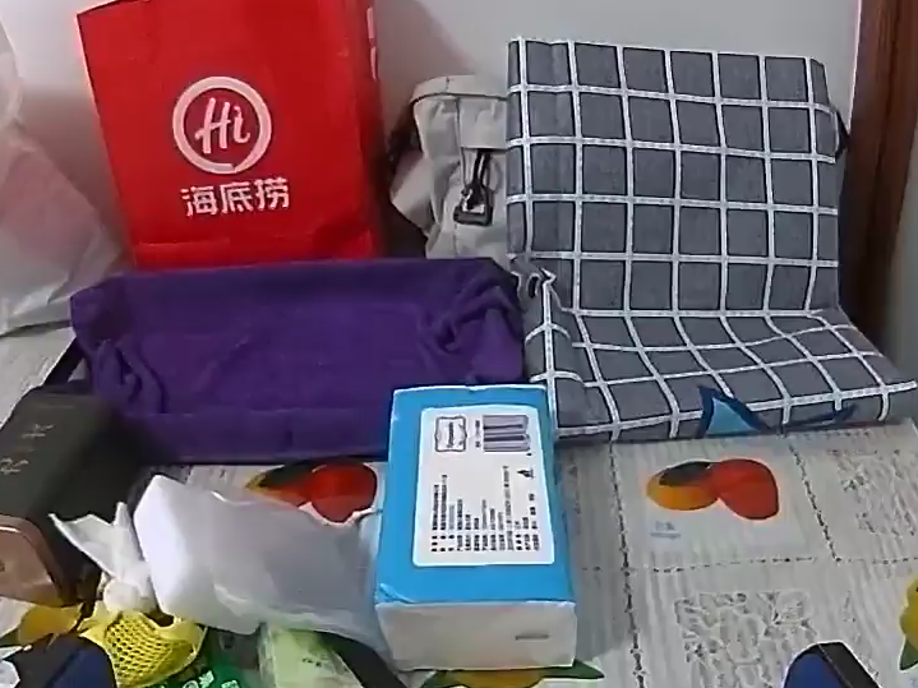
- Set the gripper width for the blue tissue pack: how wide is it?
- 8.8 centimetres.
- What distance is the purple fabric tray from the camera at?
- 58.5 centimetres.
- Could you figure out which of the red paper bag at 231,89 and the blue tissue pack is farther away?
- The red paper bag.
